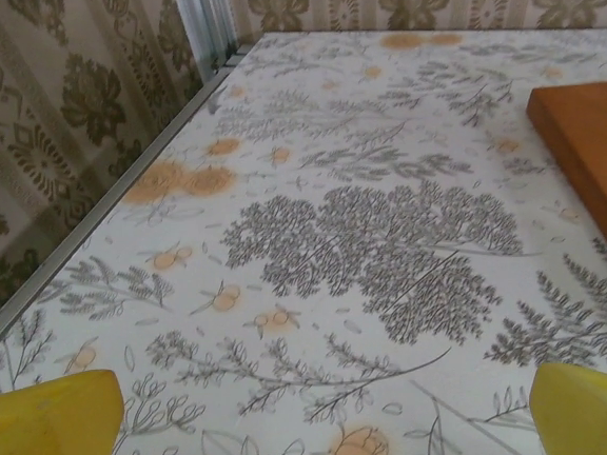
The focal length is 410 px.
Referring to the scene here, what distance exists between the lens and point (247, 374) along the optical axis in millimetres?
170

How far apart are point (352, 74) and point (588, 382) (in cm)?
32.2

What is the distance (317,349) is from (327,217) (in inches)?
3.20

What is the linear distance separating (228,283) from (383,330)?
0.263ft

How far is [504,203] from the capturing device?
0.721 ft

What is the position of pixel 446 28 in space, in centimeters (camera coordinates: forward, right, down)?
(41.2, 14.4, -20.0)

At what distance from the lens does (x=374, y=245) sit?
0.211 meters

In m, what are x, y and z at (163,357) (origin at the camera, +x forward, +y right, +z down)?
(0.181, -0.062, 0.058)

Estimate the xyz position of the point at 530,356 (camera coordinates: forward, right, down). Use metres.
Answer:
(0.158, 0.091, 0.052)

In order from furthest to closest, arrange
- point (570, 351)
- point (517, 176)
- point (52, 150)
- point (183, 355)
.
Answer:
point (52, 150) > point (517, 176) > point (183, 355) > point (570, 351)

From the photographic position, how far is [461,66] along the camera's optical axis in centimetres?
33.8

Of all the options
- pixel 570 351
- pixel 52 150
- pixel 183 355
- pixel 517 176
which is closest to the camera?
pixel 570 351

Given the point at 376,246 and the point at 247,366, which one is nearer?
the point at 247,366

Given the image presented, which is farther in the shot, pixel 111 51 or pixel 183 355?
pixel 111 51

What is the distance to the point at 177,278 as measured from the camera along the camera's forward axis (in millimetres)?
214

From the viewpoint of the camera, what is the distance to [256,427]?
0.155m

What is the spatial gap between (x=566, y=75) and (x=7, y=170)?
1.329 feet

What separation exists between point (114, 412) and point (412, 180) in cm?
19.8

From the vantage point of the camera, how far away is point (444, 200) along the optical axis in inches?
8.98

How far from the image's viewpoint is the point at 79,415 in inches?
3.19

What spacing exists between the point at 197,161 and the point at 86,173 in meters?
0.115

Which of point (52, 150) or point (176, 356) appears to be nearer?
point (176, 356)

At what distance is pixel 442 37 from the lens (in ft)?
1.264
